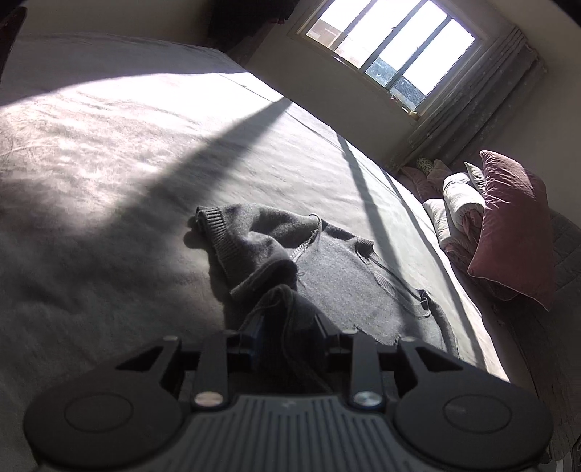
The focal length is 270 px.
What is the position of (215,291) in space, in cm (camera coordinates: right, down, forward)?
(-5.5, 2.6, 19.8)

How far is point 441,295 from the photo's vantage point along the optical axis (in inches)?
21.46

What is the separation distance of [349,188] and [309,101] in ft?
6.207

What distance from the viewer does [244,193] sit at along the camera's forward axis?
1.063 ft

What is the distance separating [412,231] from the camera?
0.781 metres

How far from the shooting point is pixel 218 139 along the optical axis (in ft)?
1.262

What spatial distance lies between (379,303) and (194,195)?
0.833 feet

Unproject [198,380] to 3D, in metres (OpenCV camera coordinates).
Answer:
(-0.025, 0.035, 0.067)

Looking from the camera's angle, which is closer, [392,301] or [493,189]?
[392,301]

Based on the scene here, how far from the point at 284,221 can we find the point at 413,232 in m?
0.621

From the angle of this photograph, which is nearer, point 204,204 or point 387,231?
point 204,204

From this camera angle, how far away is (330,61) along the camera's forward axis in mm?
1899

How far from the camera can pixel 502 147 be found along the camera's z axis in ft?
5.617

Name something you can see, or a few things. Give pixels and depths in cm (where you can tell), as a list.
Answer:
- window [388, 40]
- maroon pillow [515, 224]: 70.1 cm

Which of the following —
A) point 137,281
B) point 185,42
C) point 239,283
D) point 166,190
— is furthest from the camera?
point 185,42

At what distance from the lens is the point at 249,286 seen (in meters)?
0.195

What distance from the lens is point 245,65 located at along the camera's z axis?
6.491ft

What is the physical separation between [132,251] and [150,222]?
3.7 cm
